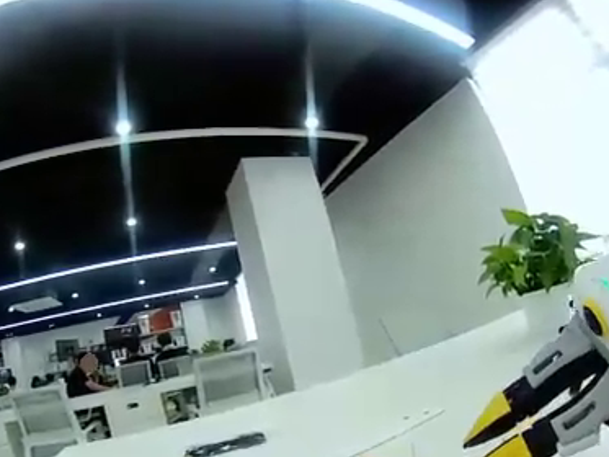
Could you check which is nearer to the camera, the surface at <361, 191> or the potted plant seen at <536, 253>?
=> The potted plant seen at <536, 253>
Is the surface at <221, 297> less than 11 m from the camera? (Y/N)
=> Y
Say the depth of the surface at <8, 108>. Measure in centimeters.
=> 181.1 cm
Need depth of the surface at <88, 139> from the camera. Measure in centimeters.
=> 235.5 cm
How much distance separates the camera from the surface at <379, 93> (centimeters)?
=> 293.9 cm
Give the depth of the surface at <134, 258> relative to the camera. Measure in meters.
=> 4.500 m
